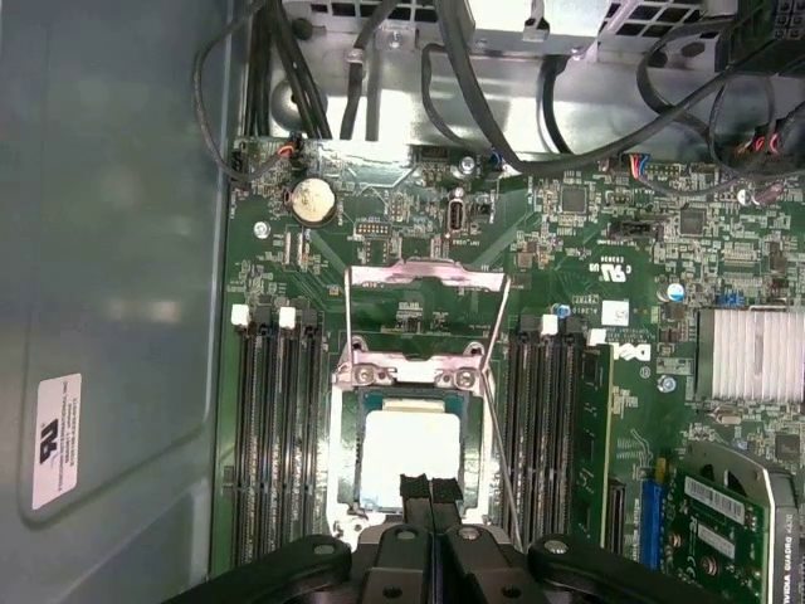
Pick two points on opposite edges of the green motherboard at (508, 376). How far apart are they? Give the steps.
Actual span ~ 17.0 cm
Endpoints: (508, 173), (508, 529)
Span in pixels = 529 - 173 = 356 px
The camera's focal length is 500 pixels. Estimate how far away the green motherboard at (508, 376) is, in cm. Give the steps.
Depth = focal length * actual span / span in pixels = 500 * 17.0 / 356 = 23.9 cm
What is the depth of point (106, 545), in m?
0.148
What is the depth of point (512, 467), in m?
0.236
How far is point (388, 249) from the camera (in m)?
0.237
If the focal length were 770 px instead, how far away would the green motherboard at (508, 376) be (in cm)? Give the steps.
Depth = focal length * actual span / span in pixels = 770 * 17.0 / 356 = 36.8 cm
